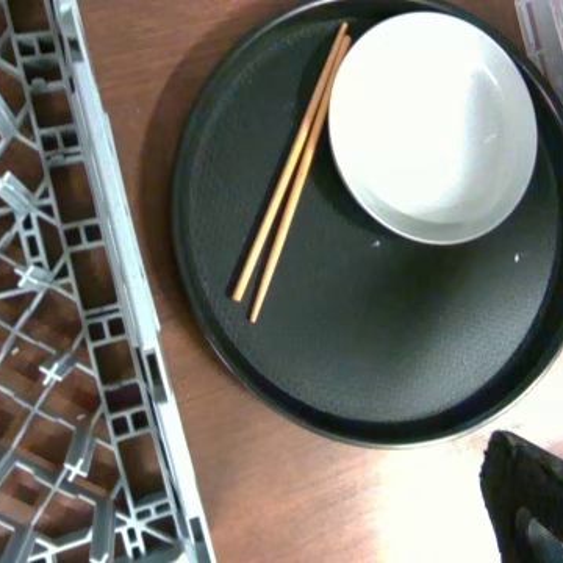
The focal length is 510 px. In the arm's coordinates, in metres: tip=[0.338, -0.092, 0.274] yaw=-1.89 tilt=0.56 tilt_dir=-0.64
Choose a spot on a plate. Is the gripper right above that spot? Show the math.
Plate: at (437, 127)
Spot straight below the gripper: (170, 369)
Error right in the picture ≈ 0.225 m
Error up in the picture ≈ 0.190 m
Picture right, in the arm's axes = (cos(yaw), sin(yaw)) = (cos(-1.89), sin(-1.89)) = (-0.314, -0.949)
Picture up, in the arm's axes = (-sin(yaw), cos(yaw)) = (0.949, -0.314)
Move = error right · picture right + error up · picture up = 0.225 · (-0.314, -0.949) + 0.190 · (0.949, -0.314) = (0.110, -0.273) m
Goal = tip + move = (0.338, -0.092) + (0.110, -0.273) = (0.448, -0.365) m
Distance to move = √(0.110² + (-0.273)²) = 0.294 m
Lined up (within 0.02 m)? 0.294 ≥ 0.02, so no
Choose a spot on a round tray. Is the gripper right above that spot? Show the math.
Round tray: at (366, 344)
Spot straight below the gripper: (170, 369)
Error right in the picture ≈ 0.162 m
Error up in the picture ≈ 0.008 m
Picture right, in the arm's axes = (cos(yaw), sin(yaw)) = (cos(-1.89), sin(-1.89)) = (-0.314, -0.949)
Picture up, in the arm's axes = (-sin(yaw), cos(yaw)) = (0.949, -0.314)
Move = error right · picture right + error up · picture up = 0.162 · (-0.314, -0.949) + 0.008 · (0.949, -0.314) = (-0.043, -0.156) m
Goal = tip + move = (0.338, -0.092) + (-0.043, -0.156) = (0.295, -0.248) m
Distance to move = √((-0.043)² + (-0.156)²) = 0.162 m
Lined up (within 0.02 m)? 0.162 ≥ 0.02, so no
